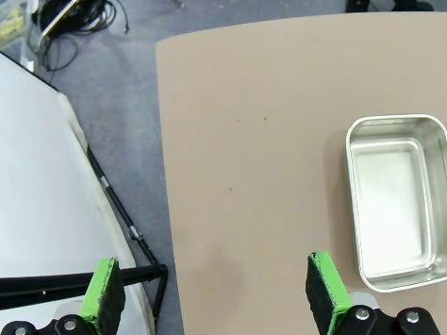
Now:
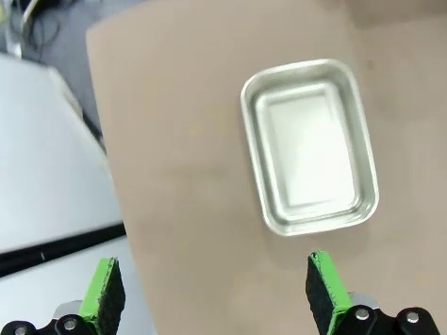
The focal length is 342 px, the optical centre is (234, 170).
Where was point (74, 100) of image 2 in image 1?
[79, 132]
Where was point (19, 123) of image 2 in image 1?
[24, 140]
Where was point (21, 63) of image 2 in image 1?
[34, 80]
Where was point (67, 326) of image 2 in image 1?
on the gripper
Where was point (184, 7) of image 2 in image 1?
[272, 39]
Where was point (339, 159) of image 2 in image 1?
[420, 218]
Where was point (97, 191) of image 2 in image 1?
[93, 230]
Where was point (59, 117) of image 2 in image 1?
[64, 145]
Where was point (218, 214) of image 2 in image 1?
[293, 267]
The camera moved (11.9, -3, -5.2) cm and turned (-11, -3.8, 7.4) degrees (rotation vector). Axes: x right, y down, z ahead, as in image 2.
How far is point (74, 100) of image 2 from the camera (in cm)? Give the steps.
Match in image 1: (79, 132)
Lens distortion: too large to triangulate
Depth ≈ 137.3 cm
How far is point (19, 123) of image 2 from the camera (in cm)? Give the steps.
Match in image 1: (24, 140)
Lens distortion: too large to triangulate
Depth ≈ 101.2 cm
